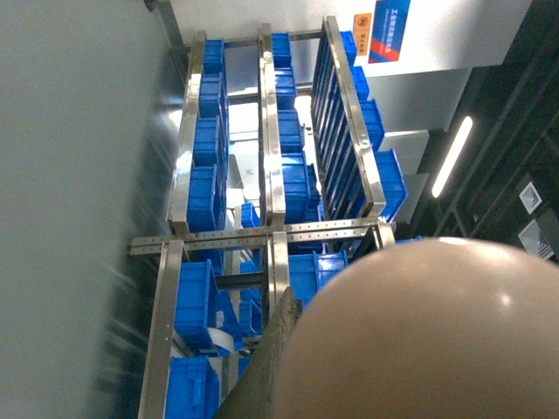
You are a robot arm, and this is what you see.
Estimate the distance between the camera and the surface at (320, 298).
Around 3.1 inches.

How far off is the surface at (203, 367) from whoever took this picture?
Around 63.5 inches.

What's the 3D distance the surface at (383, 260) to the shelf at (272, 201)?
Around 73.0 inches.

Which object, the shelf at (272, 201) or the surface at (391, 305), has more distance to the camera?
The shelf at (272, 201).

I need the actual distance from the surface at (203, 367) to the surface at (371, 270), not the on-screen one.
Around 68.1 inches.

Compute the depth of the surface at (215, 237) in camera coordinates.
Around 78.6 inches.

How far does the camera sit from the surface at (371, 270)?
Around 3.0 inches.

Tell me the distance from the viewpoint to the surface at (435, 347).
Around 2.4 inches.

